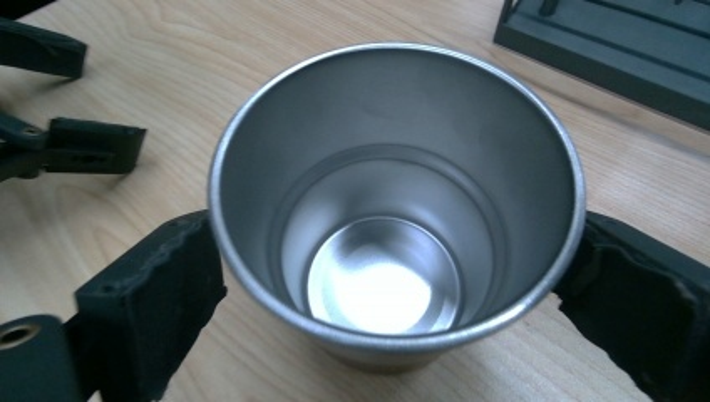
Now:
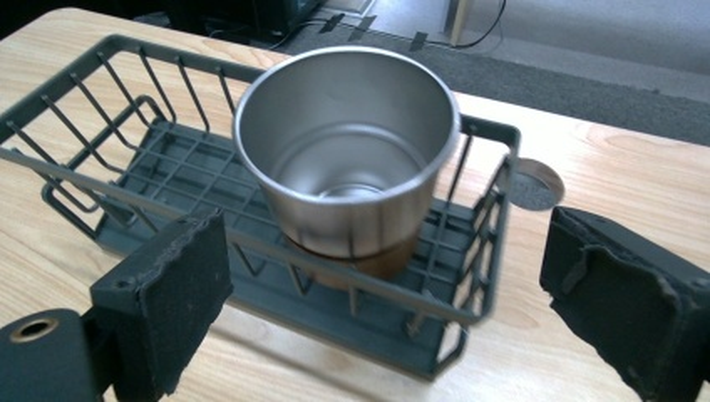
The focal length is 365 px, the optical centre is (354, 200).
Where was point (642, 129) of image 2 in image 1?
out of view
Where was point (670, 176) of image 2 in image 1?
out of view
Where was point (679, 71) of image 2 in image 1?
out of view
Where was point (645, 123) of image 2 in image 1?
out of view
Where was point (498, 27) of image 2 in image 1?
out of view
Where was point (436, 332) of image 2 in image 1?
out of view
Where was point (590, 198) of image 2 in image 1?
out of view
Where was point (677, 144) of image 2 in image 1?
out of view
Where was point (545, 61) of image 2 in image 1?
out of view
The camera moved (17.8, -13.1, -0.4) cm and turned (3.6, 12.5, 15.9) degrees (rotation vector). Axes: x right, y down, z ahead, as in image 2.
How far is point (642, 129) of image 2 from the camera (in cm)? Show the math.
Same point in image 1: out of view, so can't triangulate
Depth by eye ~ 120.8 cm
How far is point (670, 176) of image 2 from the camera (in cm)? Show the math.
Same point in image 1: out of view, so can't triangulate
Depth by eye ~ 27.1 cm
